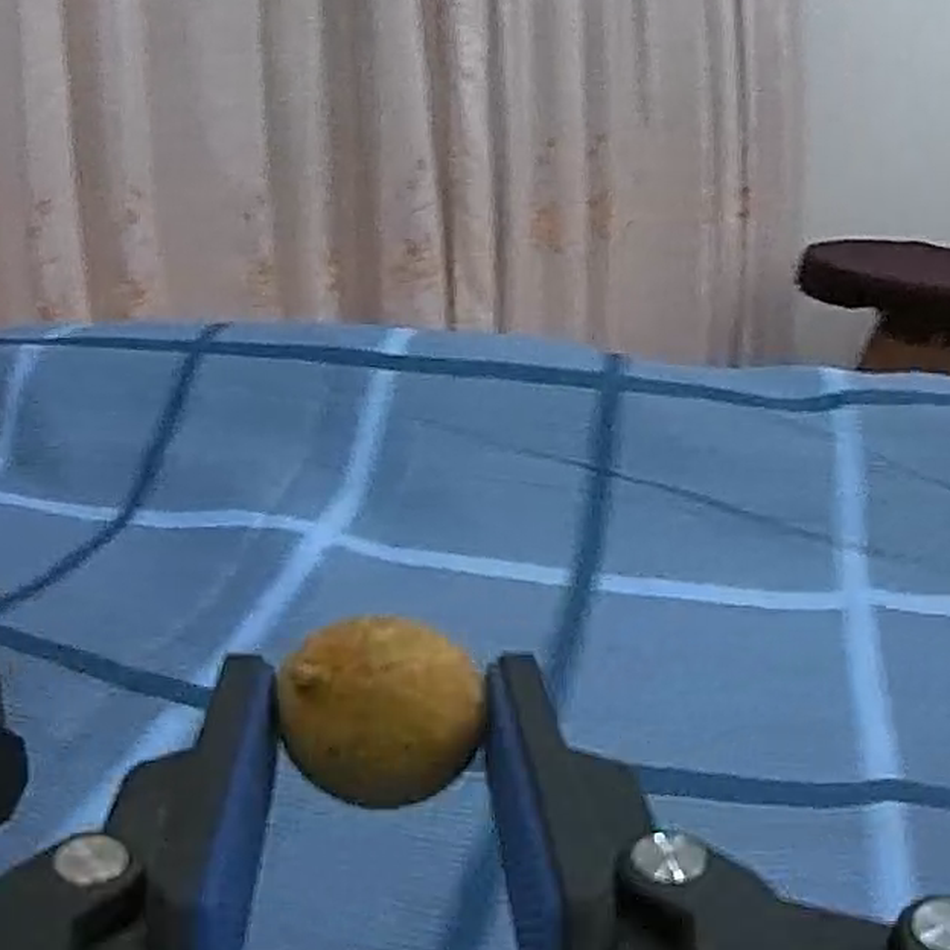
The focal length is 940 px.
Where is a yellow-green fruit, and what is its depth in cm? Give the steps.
Location: (378, 696)
Endpoints: (277, 712), (483, 712)
Apparent span = 483 - 277 = 206 px
Real span ≈ 2.5 cm
Distance = focal length · real span / apparent span = 940 · 2.5 / 206 = 11.4 cm
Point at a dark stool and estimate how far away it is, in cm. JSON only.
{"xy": [944, 297], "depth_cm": 163.6}
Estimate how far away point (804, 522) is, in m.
0.339
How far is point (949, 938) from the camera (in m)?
0.061
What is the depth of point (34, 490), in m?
0.449
